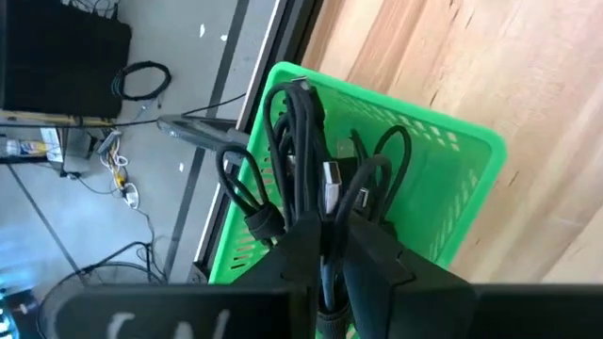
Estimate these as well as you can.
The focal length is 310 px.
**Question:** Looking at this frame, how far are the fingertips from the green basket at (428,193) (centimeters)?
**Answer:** 8.3 cm

